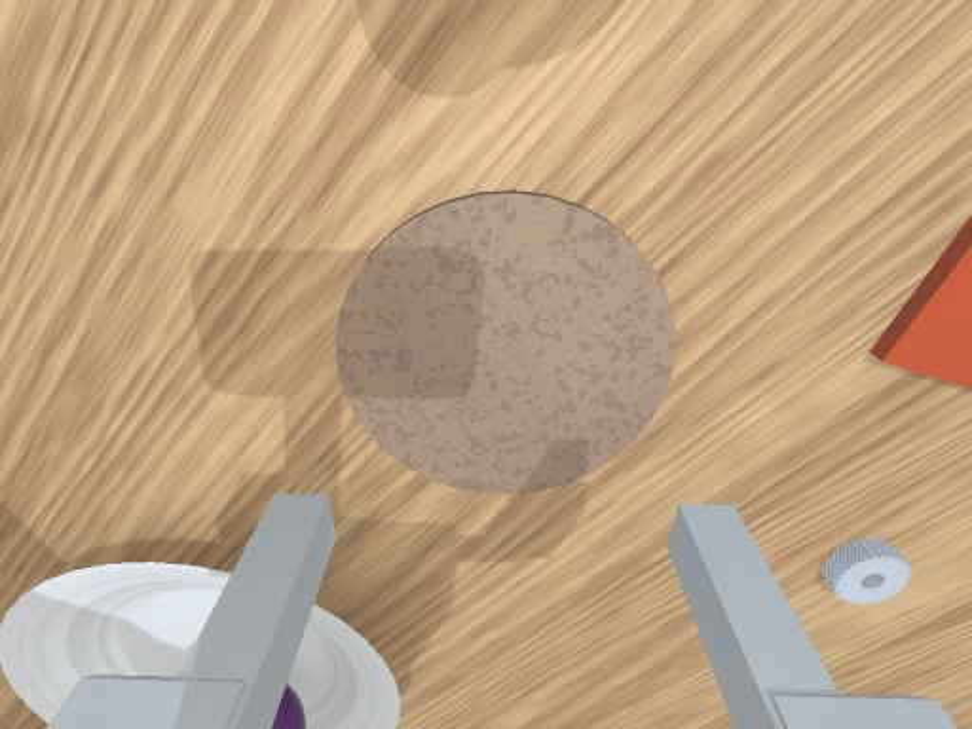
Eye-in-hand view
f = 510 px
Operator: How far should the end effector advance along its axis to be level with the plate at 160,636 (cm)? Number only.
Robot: 5.2
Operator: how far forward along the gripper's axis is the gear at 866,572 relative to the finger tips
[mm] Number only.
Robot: 50
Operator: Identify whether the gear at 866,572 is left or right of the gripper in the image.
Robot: right
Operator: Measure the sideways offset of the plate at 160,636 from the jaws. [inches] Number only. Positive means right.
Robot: -5.1
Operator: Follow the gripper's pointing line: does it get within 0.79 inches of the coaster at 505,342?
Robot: yes
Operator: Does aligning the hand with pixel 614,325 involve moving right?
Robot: yes
